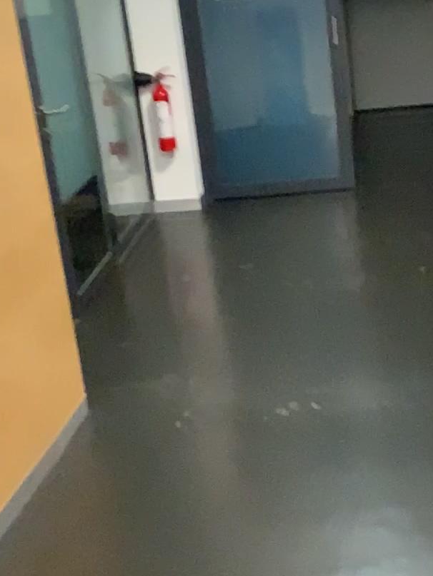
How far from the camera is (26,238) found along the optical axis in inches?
157

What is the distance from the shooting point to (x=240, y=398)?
14.3 feet

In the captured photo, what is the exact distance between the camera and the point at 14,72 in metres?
4.01

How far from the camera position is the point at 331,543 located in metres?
3.15

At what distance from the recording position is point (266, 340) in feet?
16.4

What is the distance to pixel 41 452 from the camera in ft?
13.0
